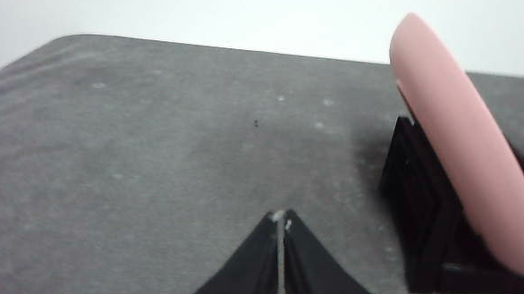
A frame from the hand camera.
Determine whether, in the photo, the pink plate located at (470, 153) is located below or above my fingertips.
above
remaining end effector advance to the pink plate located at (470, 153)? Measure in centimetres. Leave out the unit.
9.2
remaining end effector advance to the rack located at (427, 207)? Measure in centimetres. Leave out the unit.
13.3
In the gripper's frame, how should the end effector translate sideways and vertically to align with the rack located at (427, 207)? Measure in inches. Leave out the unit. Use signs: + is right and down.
(3.8, 3.0)
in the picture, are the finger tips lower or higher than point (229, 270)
higher
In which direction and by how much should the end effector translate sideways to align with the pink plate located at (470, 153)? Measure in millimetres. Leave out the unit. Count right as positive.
99
